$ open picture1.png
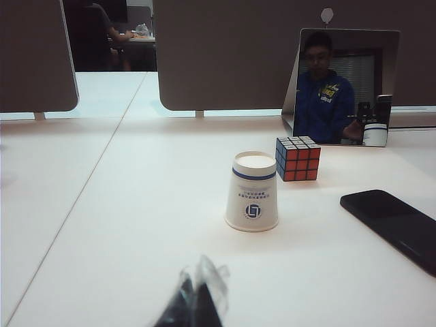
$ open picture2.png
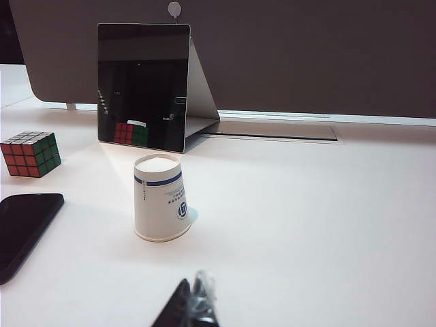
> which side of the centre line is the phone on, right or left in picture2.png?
left
